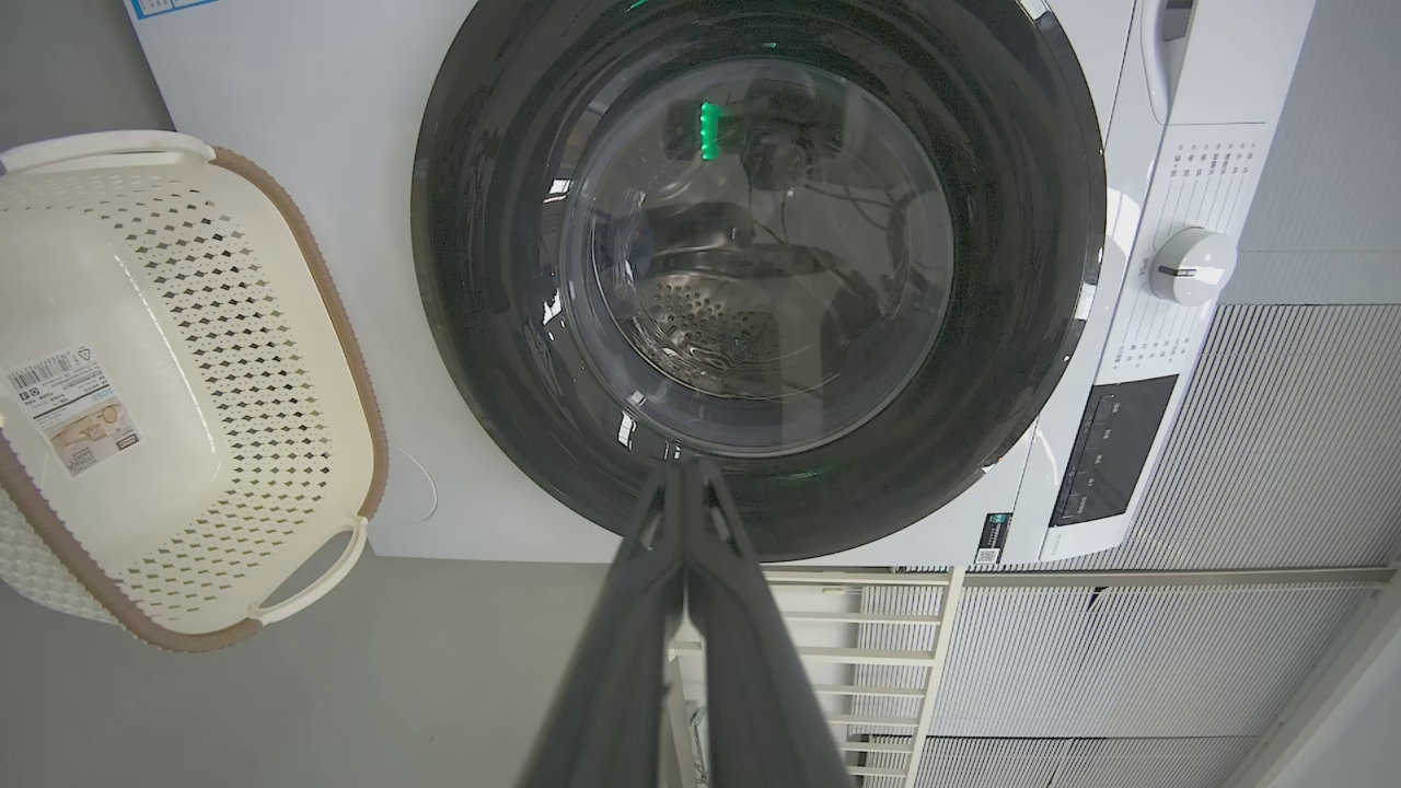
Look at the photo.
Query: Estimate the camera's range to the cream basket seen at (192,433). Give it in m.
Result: 0.404 meters.
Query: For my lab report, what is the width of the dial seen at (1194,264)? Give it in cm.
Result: My estimate is 4.9 centimeters.
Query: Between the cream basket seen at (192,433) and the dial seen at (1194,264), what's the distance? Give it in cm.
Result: 72.8 centimeters or so.
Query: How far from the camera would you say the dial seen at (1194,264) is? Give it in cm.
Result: Roughly 32.8 centimeters.
